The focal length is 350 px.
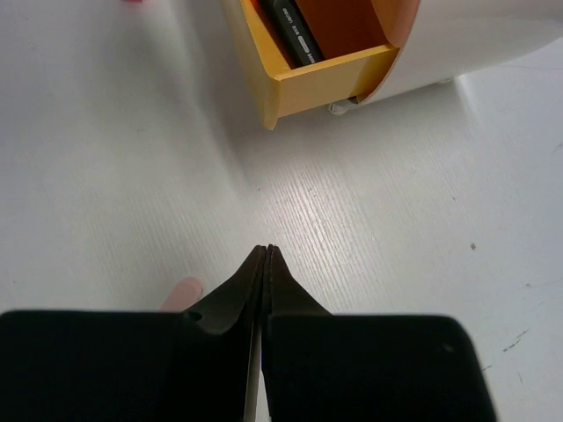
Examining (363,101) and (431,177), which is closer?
(363,101)

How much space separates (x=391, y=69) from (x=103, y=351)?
231 mm

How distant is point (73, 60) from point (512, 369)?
56.6 centimetres

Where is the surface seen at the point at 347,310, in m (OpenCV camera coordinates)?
(0.067, 0.097, 0.352)

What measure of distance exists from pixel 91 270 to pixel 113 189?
8.3 cm

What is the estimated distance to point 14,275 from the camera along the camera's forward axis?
0.33 meters

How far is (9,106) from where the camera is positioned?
350mm

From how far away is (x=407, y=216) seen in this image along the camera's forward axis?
1.205 feet

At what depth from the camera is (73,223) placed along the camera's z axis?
34.2 centimetres

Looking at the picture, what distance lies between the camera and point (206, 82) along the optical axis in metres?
0.37

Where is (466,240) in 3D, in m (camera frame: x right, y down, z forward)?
(0.199, 0.026, 0.369)

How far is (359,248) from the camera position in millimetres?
360

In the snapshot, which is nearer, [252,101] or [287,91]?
[287,91]

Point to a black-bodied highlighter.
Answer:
(294,35)

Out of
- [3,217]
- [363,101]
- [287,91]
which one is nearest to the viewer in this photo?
[287,91]

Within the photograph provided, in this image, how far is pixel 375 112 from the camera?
14.87 inches

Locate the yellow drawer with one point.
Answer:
(325, 81)

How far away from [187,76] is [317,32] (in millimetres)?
162

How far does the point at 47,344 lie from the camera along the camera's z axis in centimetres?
3.2

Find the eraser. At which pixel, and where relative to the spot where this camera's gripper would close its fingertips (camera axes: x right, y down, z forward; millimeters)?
(182, 290), offset (-82, 49, 155)
